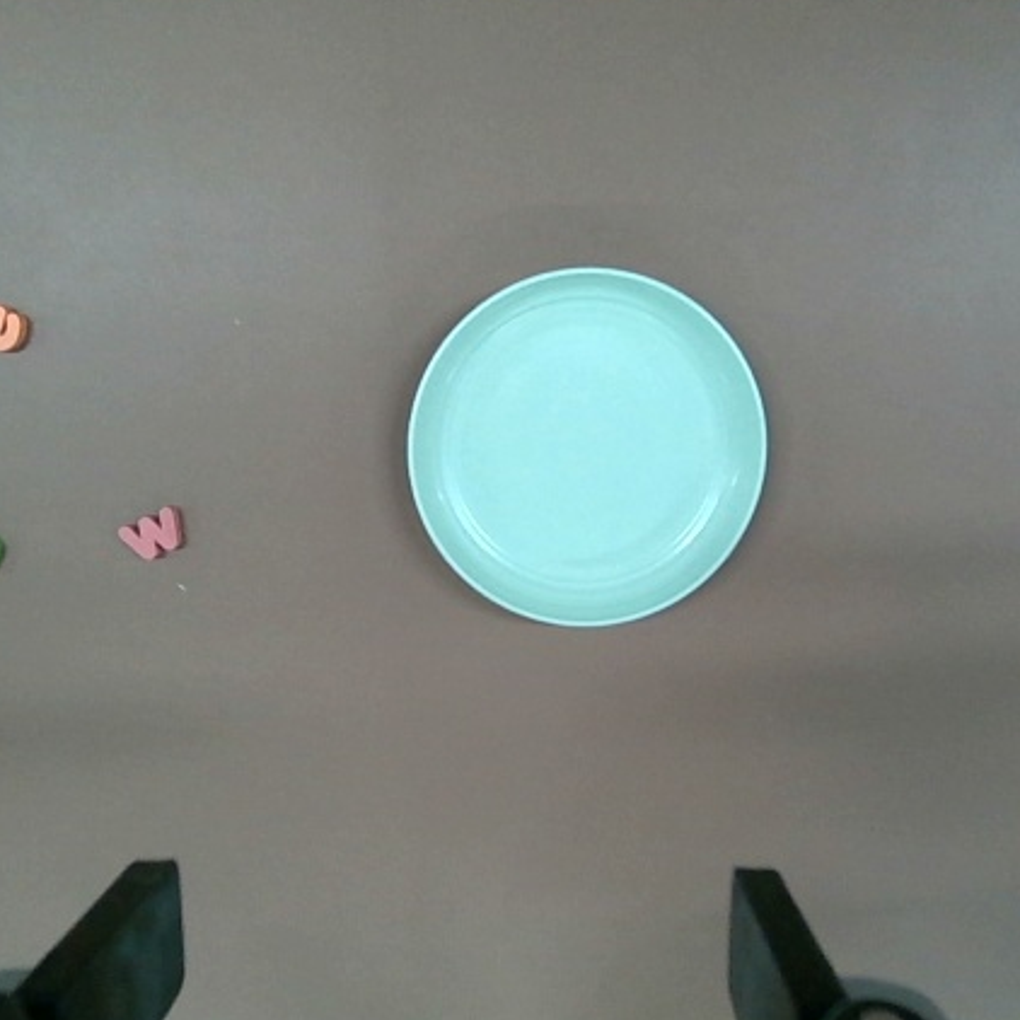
**Does the blue plate at [586, 436] stretch wider than 0.4 meters? Return a boolean.**
False

**How far does the camera sit from the blue plate at [586, 436] in meters? Reply in plain English.**
Along the camera's viewing axis, the blue plate at [586, 436] is 0.535 meters out.

